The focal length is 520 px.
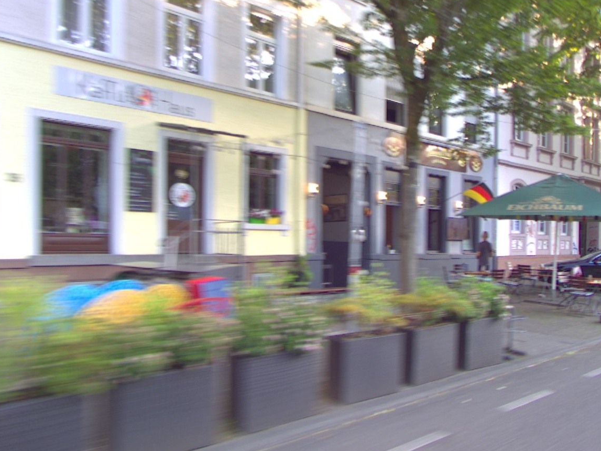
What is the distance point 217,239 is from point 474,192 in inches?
354

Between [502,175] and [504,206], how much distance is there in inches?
301

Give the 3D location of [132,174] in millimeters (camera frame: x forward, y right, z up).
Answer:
(10277, -3323, 966)

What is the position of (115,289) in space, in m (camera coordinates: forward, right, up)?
(5.85, -2.10, -0.69)

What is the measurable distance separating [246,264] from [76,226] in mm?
3414

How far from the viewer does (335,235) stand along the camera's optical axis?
16085 mm

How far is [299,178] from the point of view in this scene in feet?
43.2

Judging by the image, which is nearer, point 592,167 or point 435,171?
point 435,171

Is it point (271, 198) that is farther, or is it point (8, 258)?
point (271, 198)

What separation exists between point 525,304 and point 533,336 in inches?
166

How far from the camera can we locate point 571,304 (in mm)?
12651

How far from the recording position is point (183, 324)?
657 cm

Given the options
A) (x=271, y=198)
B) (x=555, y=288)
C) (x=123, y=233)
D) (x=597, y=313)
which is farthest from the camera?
(x=555, y=288)

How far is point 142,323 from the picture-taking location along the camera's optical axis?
5773mm

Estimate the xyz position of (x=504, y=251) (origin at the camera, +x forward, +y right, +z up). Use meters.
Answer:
(19.79, 7.76, -0.95)

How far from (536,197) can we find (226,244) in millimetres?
7478

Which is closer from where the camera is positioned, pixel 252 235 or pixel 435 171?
pixel 252 235

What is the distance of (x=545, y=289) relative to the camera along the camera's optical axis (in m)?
15.5

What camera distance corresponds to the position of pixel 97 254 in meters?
9.77

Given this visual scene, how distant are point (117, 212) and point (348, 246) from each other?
7493 millimetres

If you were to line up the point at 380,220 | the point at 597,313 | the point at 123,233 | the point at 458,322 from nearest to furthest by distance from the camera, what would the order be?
the point at 458,322
the point at 123,233
the point at 597,313
the point at 380,220

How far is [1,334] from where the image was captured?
697cm

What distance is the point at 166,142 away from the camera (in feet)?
43.9
